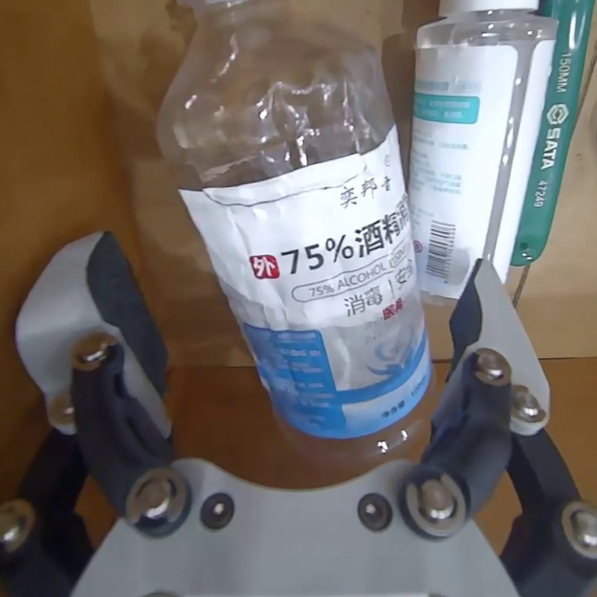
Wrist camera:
> If the image were flipped top to bottom before planning, on which side, right or left, would the small white spray bottle located at x=483, y=60 appear?
Right.
> If the camera were level and pointing due south, would the small white spray bottle located at x=483, y=60 be toward the west or east?
West.
